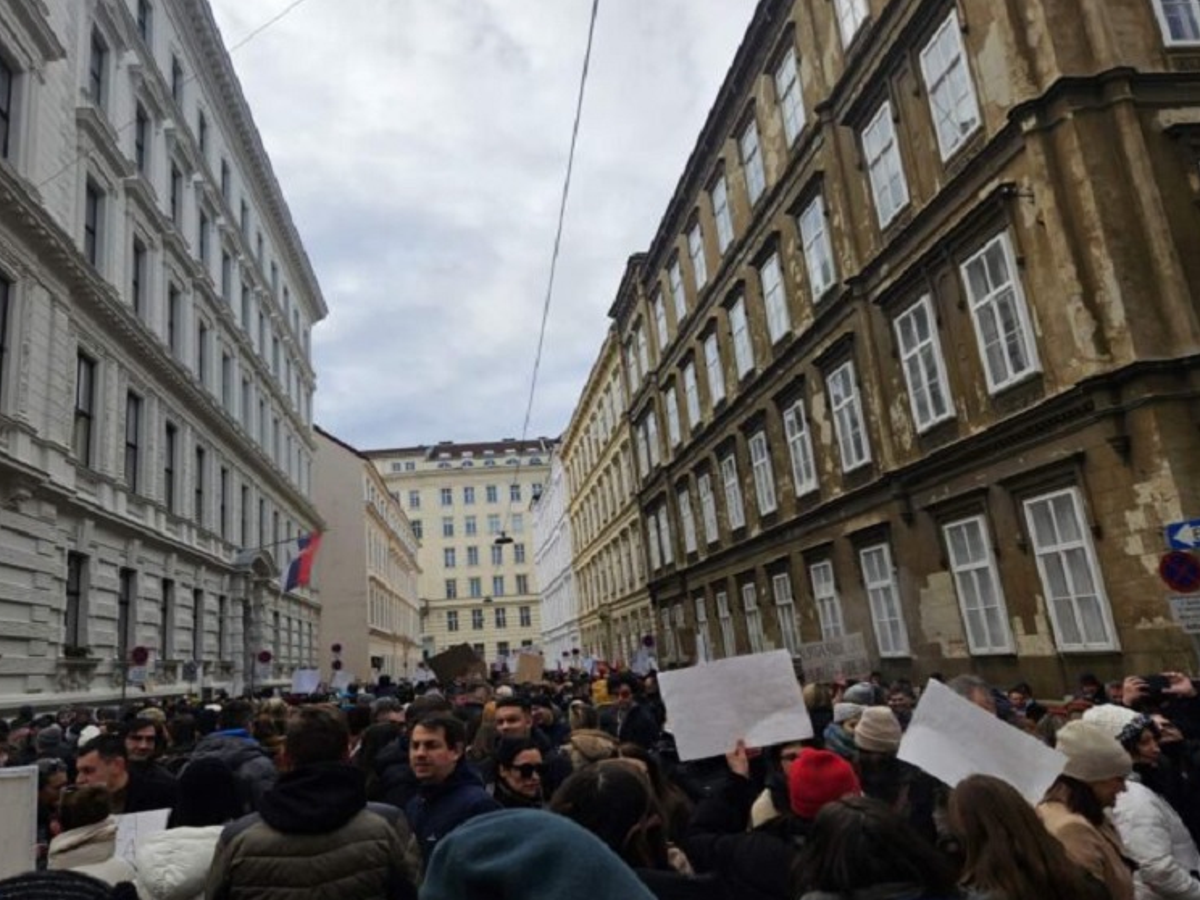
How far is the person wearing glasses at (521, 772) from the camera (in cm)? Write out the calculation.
Opposite edges: (518, 737), (518, 807)
Physical span ≈ 34.6 cm
Apparent span = 807 − 737 = 70 px
Focal length ≈ 920 px
Depth = focal length × physical span / apparent span = 920 × 34.6 / 70 = 454.7 cm
